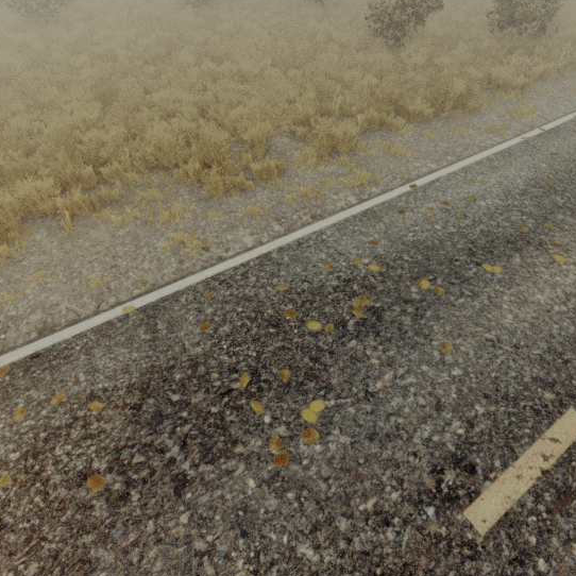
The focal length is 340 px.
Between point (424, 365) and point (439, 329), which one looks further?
point (439, 329)

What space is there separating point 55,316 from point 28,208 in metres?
2.85

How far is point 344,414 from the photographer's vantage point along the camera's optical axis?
10.1 feet

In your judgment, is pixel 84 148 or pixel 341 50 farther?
pixel 341 50

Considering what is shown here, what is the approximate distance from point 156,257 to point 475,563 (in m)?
4.73

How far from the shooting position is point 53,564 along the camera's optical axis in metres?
2.36

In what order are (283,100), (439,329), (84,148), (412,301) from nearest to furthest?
(439,329)
(412,301)
(84,148)
(283,100)

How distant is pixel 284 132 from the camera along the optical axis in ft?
25.4

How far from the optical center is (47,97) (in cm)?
833

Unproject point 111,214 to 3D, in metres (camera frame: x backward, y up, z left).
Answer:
(-5.63, 1.23, 2.95)

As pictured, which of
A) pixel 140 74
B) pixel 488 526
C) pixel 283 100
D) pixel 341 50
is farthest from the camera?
pixel 341 50

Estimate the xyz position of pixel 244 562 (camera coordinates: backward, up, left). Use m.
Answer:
(-2.37, -1.94, 0.30)

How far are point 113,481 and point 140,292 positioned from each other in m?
2.30

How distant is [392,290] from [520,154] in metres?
4.67

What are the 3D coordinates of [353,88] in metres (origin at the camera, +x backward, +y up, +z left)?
(-9.08, 5.26, -1.72)

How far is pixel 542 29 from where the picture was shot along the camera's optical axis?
11424 mm

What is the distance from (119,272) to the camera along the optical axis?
4705 mm

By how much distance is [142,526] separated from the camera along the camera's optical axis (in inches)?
98.9

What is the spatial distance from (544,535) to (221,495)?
2.40 meters

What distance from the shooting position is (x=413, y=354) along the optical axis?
3.51m

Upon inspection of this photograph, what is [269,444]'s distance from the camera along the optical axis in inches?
114

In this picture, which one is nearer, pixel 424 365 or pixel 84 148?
pixel 424 365

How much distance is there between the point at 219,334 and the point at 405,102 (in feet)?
25.2
